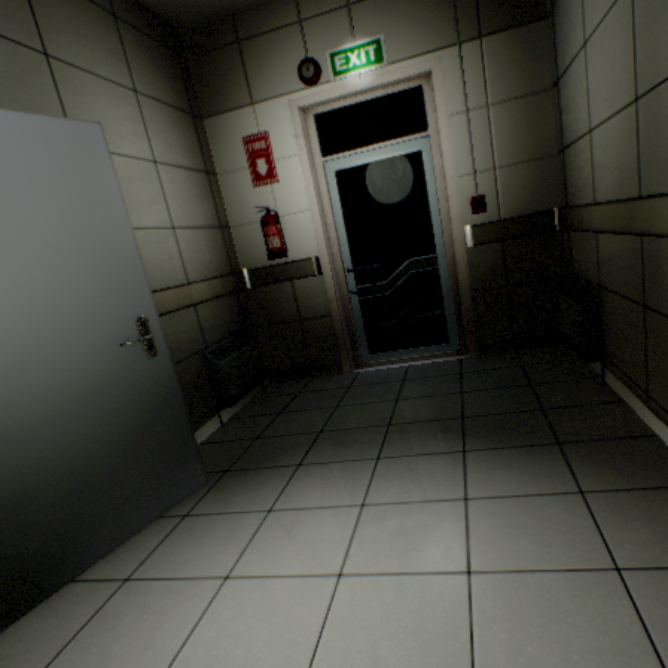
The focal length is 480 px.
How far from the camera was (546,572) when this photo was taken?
5.25 ft

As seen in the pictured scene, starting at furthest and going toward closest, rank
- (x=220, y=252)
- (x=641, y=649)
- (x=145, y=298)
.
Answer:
1. (x=220, y=252)
2. (x=145, y=298)
3. (x=641, y=649)

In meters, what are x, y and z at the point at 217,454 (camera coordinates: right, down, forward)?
(-0.82, 0.87, 3.35)

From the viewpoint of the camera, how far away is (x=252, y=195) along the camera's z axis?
468 cm

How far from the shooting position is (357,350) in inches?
192

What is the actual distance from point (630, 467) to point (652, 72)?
1.73 m

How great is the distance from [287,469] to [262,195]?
2.80 meters

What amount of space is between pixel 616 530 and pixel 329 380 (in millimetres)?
3178

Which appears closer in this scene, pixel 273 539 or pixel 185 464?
pixel 273 539

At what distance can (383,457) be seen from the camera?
2.76m

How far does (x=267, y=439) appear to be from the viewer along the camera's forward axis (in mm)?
3441

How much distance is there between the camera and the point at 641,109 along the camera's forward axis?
2.21m

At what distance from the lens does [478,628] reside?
56.2 inches

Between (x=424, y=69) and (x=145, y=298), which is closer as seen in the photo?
(x=145, y=298)

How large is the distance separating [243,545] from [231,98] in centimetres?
393

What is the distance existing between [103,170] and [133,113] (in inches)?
54.0

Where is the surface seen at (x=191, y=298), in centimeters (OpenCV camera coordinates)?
(-112, -26, 382)

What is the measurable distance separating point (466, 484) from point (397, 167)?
313 centimetres

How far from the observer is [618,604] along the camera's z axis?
1.40m

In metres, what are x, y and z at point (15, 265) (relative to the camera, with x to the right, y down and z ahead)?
(-1.34, -0.28, 2.09)

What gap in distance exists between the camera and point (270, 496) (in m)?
2.58

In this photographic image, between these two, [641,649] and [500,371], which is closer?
[641,649]

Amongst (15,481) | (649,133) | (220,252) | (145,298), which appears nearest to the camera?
(15,481)
